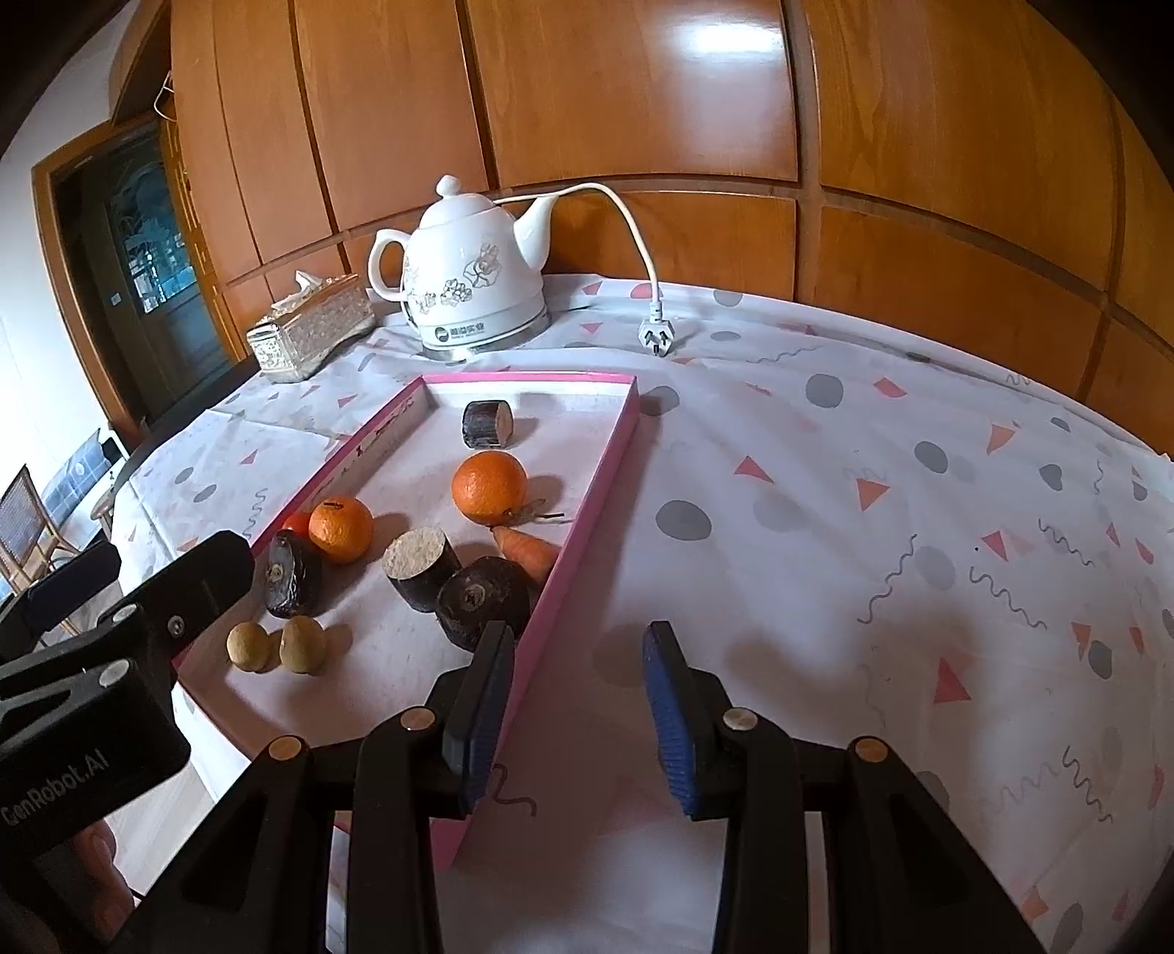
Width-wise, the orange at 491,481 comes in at 4 centimetres.
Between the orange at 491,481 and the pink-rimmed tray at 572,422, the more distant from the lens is the pink-rimmed tray.
